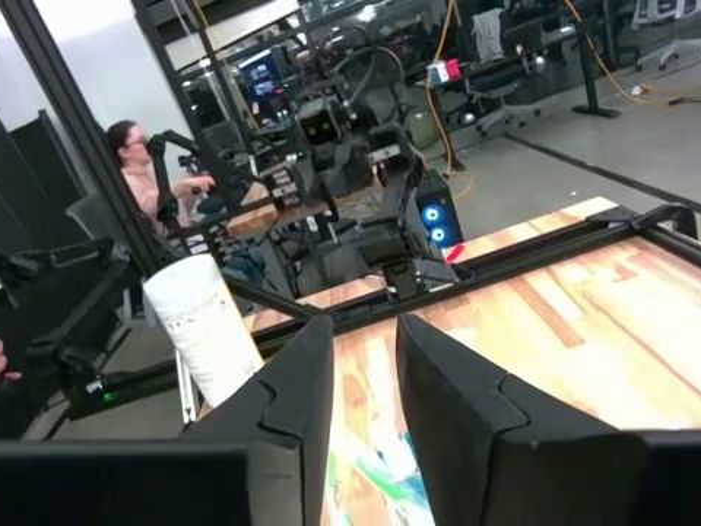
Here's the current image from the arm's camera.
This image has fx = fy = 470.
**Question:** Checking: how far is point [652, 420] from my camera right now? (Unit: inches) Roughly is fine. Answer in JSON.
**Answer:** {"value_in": 18}

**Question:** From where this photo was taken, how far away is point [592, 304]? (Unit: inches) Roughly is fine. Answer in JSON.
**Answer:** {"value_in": 25}

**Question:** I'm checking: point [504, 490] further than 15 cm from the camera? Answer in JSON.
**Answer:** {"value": false}

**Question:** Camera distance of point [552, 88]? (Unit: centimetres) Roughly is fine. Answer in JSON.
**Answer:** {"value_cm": 456}

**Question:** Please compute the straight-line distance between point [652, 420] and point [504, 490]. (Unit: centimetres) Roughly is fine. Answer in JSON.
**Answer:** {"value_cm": 48}

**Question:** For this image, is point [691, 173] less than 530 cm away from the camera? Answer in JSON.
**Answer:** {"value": true}

